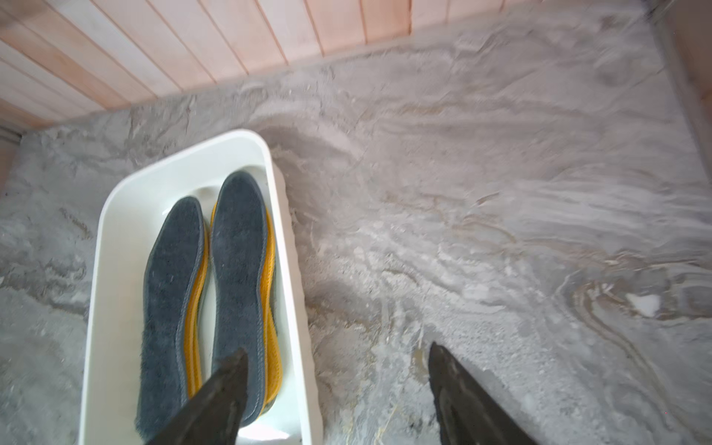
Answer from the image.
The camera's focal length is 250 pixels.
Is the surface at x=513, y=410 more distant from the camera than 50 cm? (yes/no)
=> no
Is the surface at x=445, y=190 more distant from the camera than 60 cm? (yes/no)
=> no
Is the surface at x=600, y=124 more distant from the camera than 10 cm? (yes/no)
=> yes
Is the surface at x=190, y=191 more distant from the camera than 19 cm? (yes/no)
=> yes
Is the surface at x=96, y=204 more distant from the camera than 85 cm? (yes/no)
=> no
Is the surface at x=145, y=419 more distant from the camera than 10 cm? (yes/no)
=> yes
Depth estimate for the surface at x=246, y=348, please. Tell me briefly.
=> The camera sees the surface at x=246, y=348 at a depth of 25.8 cm.
